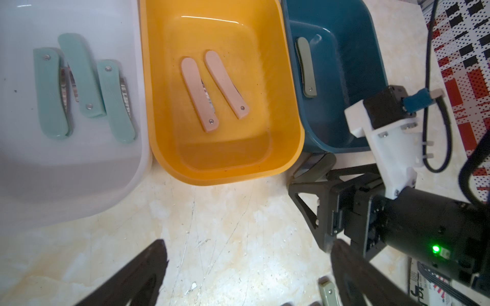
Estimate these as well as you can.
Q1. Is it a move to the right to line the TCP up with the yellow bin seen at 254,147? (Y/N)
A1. Y

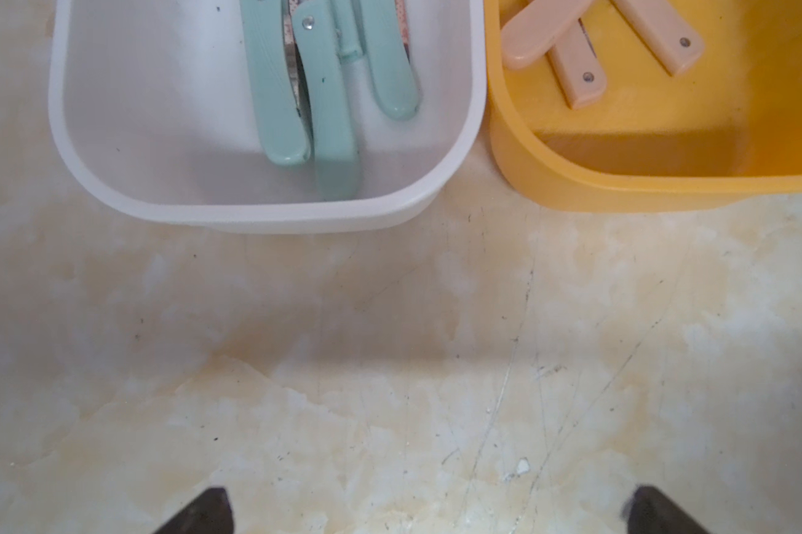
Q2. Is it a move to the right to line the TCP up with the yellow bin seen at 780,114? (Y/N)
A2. Y

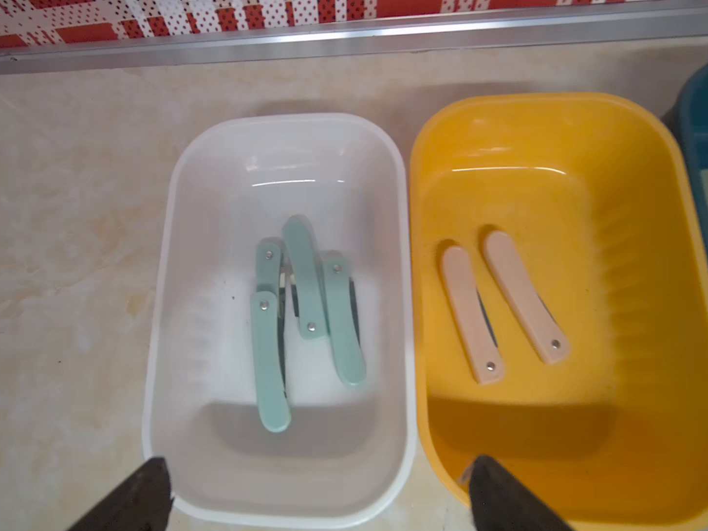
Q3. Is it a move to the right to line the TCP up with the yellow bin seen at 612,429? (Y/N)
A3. Y

